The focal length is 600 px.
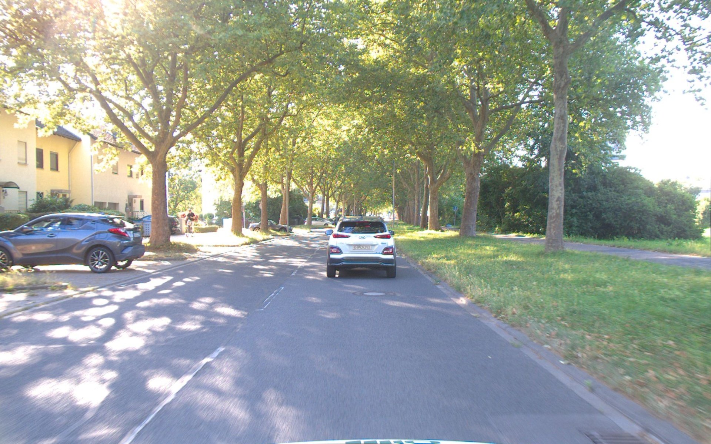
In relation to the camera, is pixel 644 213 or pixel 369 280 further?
pixel 644 213

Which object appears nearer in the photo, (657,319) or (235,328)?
(657,319)

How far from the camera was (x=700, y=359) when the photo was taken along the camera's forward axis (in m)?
5.62

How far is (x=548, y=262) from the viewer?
618 inches

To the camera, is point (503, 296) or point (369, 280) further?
point (369, 280)

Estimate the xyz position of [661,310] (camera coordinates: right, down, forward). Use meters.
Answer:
(4.01, 1.17, 7.99)

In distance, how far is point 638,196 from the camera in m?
40.6

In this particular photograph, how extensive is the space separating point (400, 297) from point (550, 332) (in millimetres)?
4419

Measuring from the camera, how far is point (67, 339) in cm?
751

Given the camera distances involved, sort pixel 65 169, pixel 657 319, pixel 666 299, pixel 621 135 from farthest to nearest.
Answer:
pixel 65 169
pixel 621 135
pixel 666 299
pixel 657 319

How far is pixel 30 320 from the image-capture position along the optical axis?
876 cm

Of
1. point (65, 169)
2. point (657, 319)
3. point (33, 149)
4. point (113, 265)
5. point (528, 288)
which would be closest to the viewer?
point (657, 319)

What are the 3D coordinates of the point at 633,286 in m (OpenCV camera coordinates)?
(4.63, 1.11, 10.18)

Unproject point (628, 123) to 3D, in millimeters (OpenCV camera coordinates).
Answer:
(13004, -4406, 29130)

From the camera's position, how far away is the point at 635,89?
2679 centimetres

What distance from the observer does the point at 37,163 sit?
119ft

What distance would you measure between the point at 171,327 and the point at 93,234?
8764 millimetres

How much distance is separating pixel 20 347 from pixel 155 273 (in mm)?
9095

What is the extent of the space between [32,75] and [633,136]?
26542 millimetres

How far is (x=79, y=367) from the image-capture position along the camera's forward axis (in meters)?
6.18

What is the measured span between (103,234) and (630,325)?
13299 mm

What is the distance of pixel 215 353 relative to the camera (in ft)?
22.3

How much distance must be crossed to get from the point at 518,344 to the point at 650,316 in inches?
74.2
